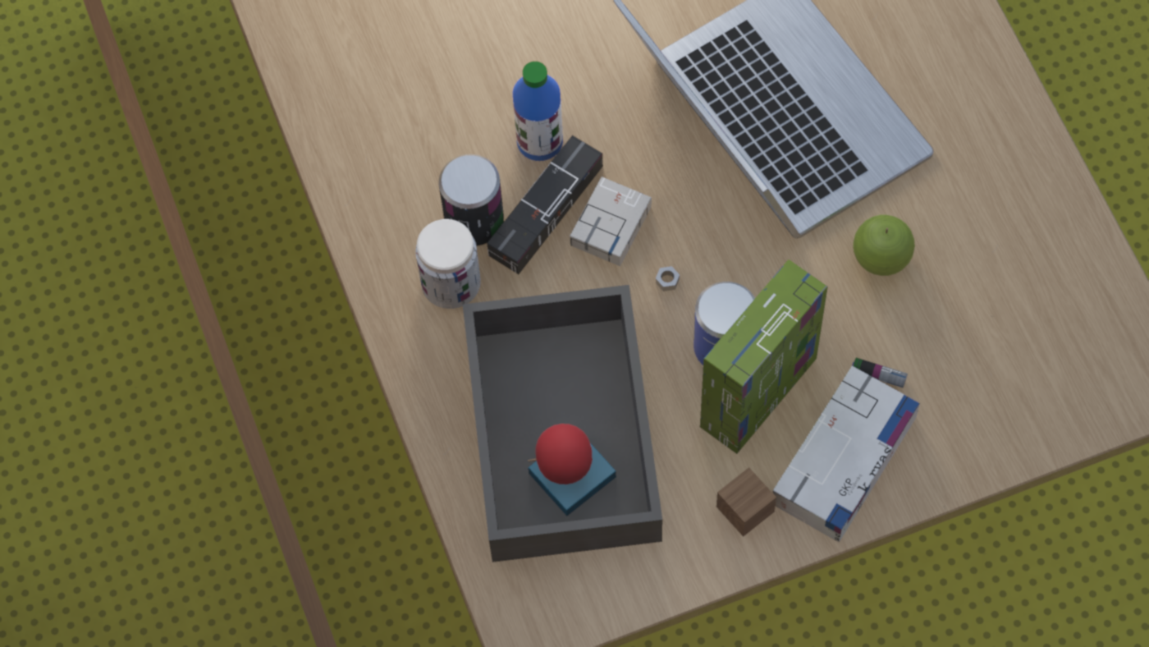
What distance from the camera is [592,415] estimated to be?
3.037m

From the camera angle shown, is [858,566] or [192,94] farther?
[192,94]

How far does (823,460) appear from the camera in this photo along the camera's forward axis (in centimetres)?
296.0

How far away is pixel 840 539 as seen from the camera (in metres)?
2.959

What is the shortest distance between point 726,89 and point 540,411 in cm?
49.4

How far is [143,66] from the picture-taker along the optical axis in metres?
4.060

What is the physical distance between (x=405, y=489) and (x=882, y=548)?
70.4cm

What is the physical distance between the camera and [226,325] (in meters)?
3.865

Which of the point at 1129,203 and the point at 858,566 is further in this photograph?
the point at 1129,203

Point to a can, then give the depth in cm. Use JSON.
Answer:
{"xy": [472, 195], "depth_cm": 304.3}

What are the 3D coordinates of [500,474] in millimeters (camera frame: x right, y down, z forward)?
(-88, 178, 3008)

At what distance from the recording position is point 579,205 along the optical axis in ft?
10.361

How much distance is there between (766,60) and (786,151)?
0.438 feet

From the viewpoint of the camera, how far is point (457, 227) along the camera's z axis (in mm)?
3025

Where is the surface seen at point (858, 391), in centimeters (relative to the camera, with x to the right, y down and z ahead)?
(33.4, 8.0, 299.5)

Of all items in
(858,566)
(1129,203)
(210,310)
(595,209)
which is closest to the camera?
(210,310)

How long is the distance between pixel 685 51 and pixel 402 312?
502 mm

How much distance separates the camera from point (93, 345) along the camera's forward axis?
3857 mm
